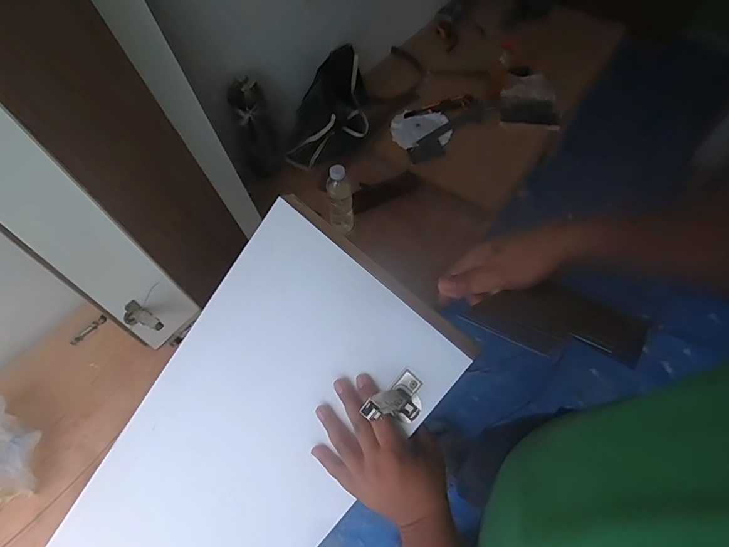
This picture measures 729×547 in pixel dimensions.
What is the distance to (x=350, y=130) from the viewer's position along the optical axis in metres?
1.05

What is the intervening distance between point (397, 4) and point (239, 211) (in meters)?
0.97

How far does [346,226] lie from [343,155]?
0.838 ft

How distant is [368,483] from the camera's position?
16.00 inches

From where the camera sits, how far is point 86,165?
0.51 metres

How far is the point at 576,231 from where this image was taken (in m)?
0.36

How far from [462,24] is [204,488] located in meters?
1.59

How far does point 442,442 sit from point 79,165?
1198 mm

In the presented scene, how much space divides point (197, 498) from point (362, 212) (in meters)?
0.67

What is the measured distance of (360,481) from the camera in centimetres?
41.0

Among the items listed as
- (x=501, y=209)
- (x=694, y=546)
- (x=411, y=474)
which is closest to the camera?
(x=694, y=546)

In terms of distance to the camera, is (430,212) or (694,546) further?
(430,212)

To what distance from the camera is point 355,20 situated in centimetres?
120.4

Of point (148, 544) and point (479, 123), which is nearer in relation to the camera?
point (148, 544)

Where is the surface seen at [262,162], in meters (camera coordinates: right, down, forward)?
(-0.260, -0.282, 1.008)

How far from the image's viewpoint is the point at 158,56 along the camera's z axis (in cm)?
62.4

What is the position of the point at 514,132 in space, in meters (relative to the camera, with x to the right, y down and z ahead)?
(0.442, -0.415, 1.157)

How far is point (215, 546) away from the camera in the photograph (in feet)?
2.02

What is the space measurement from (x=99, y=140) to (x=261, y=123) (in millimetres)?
472

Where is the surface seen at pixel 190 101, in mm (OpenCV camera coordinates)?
(-299, -296, 682)

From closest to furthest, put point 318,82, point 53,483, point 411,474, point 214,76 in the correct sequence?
point 411,474
point 53,483
point 214,76
point 318,82

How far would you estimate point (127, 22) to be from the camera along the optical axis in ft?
1.92

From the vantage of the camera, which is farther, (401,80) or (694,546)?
(401,80)
